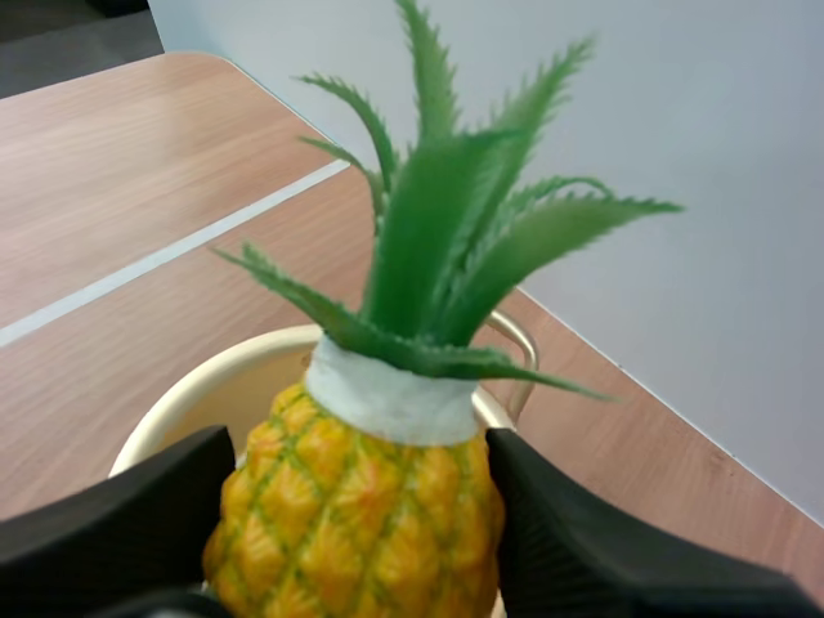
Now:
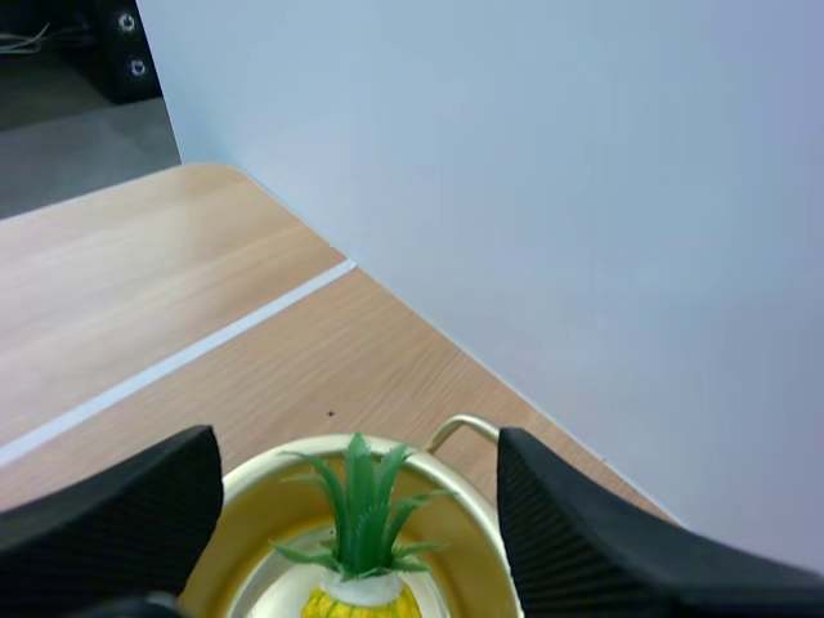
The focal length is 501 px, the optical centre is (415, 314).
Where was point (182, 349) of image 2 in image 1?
[165, 246]
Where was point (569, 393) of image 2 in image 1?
[586, 292]
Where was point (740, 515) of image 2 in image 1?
[769, 419]
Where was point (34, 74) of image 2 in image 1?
out of view
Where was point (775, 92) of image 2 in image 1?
out of view
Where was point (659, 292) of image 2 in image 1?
[699, 160]
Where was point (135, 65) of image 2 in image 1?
out of view
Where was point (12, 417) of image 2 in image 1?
out of view
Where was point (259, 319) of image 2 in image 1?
[248, 216]
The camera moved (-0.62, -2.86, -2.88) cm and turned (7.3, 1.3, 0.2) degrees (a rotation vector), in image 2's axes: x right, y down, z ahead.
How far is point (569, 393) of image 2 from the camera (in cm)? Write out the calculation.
Same point in image 1: (586, 292)
Lens distortion: small
With the camera's turn undone = (586, 292) rotated by (-7.3, -1.3, -0.2) degrees = (574, 355)
Shift in y = 355 - 393 = -38 px
Pixels from centre = 355 - 314 = 41 px
Depth = (focal length * move down - pixels from centre * move ahead) / shift = (501 * (-2.86) - 41 * (-2.88)) / (-38) = (-1432.86 - (-118.08)) / (-38) = -1314.78 / (-38) = 34.6 cm
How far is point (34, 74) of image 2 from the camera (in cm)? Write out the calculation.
Same point in image 1: out of view, so can't triangulate
Estimated depth ≈ 196.1 cm
